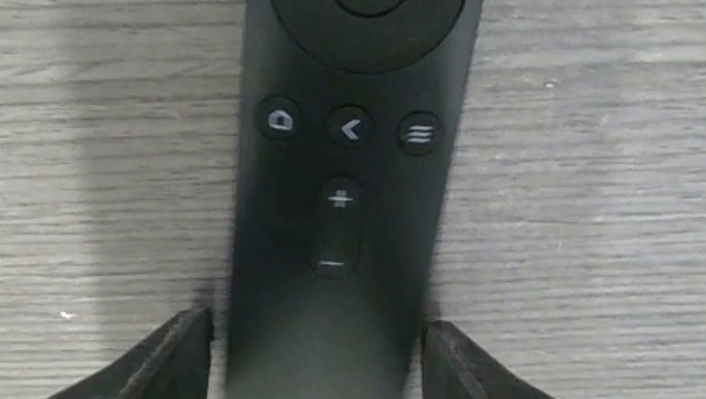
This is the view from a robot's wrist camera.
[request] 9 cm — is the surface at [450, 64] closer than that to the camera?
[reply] No.
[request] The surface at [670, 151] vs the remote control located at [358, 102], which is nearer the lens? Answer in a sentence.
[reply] The closer one is the remote control located at [358, 102].
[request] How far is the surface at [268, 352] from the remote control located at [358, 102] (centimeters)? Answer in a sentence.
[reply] I get 5.4 cm.
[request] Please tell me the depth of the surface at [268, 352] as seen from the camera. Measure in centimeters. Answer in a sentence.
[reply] Its depth is about 14.1 cm.
